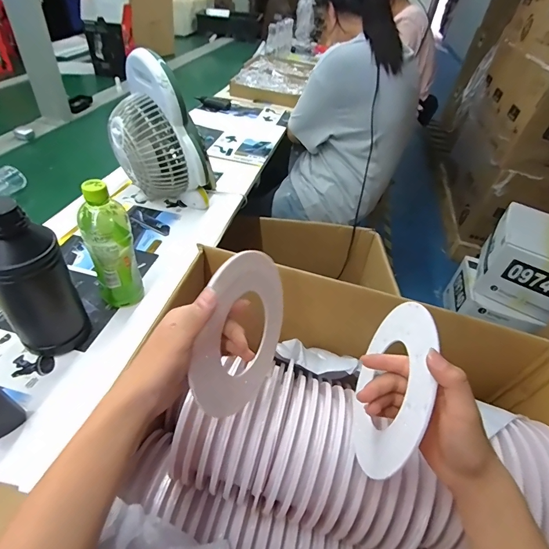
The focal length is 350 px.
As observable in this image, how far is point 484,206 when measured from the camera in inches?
72.31

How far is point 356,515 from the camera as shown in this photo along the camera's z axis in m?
0.45

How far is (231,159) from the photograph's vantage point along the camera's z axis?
3.339 ft

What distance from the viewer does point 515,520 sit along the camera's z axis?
0.27 meters

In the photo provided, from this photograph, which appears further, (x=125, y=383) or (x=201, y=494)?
(x=201, y=494)

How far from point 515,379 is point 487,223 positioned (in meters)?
1.50

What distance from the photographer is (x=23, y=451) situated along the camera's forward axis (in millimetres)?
408

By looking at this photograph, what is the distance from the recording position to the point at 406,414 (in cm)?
34.0

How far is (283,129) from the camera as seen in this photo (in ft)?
4.01

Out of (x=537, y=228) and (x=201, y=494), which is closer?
(x=201, y=494)

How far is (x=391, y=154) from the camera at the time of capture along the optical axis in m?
1.11

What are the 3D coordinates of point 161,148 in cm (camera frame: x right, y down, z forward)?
(-22.0, -24.3, 67.7)

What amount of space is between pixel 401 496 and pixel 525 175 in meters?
1.77

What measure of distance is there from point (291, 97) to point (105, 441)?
1491 millimetres

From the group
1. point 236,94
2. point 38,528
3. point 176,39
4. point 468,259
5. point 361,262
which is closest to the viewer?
point 38,528

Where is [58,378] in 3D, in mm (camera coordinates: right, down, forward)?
(-293, 141, 474)

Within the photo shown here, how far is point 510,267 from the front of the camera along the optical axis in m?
1.33

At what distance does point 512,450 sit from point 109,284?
603mm

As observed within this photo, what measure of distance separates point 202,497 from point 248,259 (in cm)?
36.7

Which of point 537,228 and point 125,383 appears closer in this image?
point 125,383

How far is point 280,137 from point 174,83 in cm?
54.5

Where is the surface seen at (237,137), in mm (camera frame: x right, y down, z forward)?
(-119, -441, 1127)

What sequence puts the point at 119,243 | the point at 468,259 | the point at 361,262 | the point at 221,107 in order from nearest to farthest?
1. the point at 119,243
2. the point at 361,262
3. the point at 221,107
4. the point at 468,259
